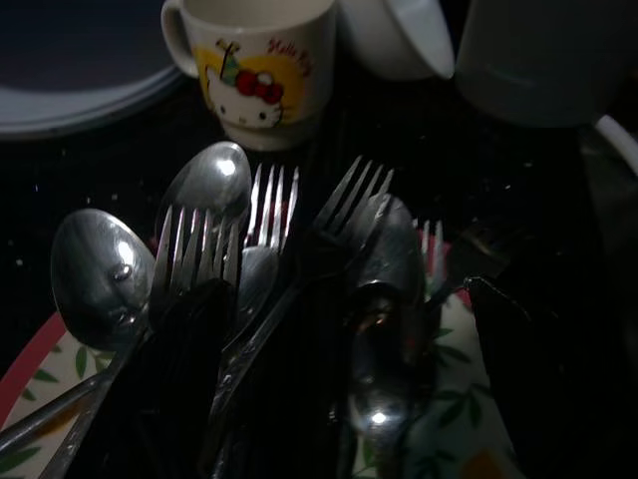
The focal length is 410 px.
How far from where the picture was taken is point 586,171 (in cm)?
24.6

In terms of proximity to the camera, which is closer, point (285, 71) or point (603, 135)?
point (285, 71)

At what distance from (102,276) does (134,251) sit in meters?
0.016

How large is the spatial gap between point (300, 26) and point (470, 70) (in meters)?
0.138

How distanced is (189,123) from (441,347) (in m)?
0.219

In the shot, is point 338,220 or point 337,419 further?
point 338,220

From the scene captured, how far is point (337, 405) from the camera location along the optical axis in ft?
0.431

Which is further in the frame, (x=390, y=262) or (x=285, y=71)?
(x=285, y=71)

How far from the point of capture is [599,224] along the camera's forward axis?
0.727 feet

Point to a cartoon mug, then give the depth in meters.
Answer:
(261, 70), 0.206 meters

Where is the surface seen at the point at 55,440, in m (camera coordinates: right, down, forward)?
(-0.092, 0.071, 0.140)

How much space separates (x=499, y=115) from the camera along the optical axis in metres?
0.272

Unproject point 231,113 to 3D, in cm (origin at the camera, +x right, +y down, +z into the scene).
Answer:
(-5.1, -7.0, 22.9)

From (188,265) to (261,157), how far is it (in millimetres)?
101

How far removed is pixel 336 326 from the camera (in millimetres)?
142

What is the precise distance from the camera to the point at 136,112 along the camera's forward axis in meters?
0.278

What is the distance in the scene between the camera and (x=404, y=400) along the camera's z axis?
0.136 metres

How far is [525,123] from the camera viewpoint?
0.267 meters
